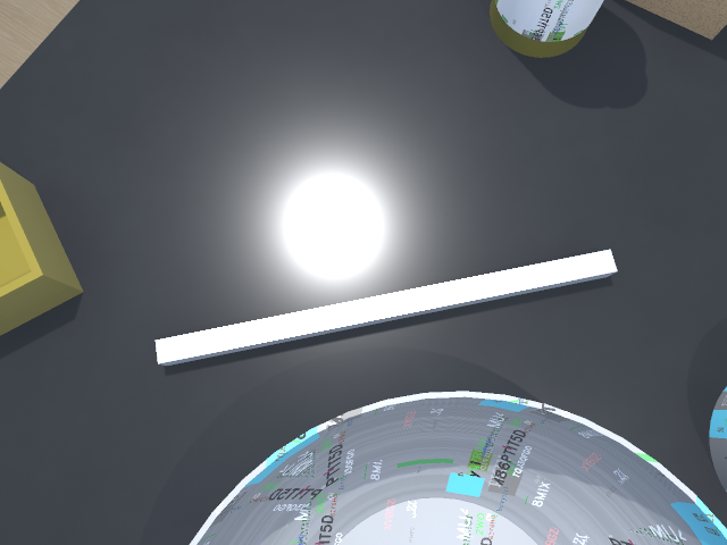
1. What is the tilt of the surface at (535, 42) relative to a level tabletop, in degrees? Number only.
89
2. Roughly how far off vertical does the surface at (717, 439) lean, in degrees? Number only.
0
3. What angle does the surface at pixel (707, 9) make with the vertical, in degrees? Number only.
0
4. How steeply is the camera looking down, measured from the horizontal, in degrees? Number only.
76
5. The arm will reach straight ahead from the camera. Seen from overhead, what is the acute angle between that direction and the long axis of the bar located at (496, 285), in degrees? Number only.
80
